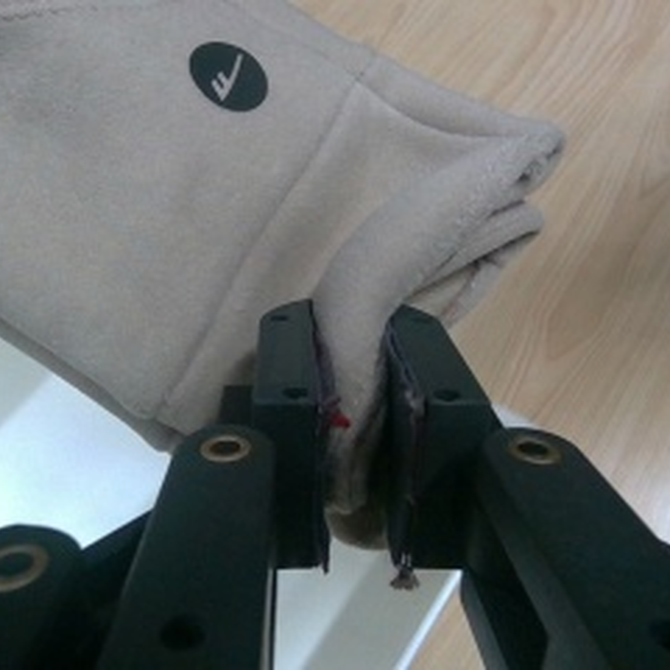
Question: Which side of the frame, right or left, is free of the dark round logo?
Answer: right

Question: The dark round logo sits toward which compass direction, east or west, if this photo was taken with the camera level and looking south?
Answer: east

